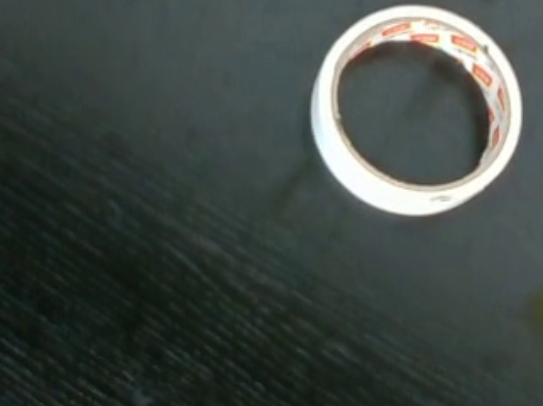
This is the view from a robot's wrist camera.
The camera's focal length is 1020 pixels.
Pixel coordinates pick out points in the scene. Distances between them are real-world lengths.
Input: Determine the distance from the spot at 335,373 to the spot at 48,60.
Output: 18.7 cm
Input: What's the camera's distance to the spot at 288,14?
Output: 48.5 cm
Input: Give the pixel coordinates of a tape roll. Answer "n/a" if you can't see it.
Output: 335,131
